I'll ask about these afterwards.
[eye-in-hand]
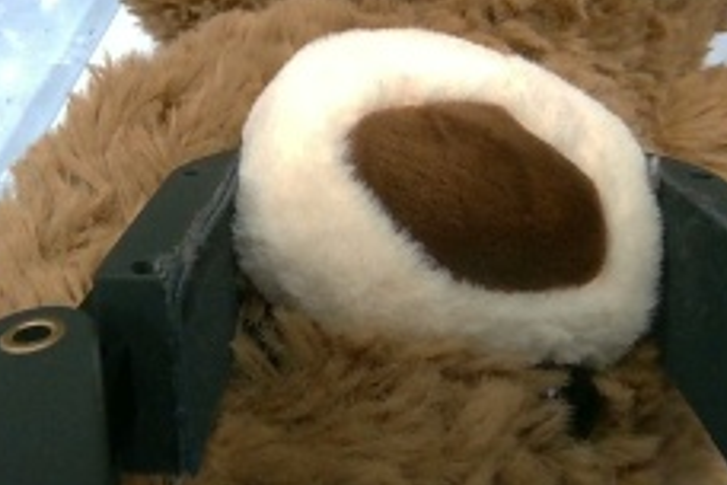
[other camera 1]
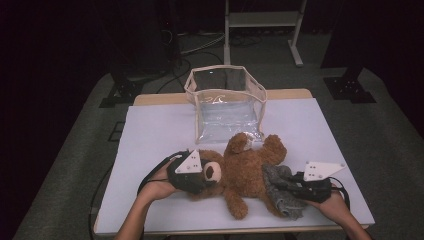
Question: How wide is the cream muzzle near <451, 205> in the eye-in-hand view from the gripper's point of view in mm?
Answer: Around 55 mm across.

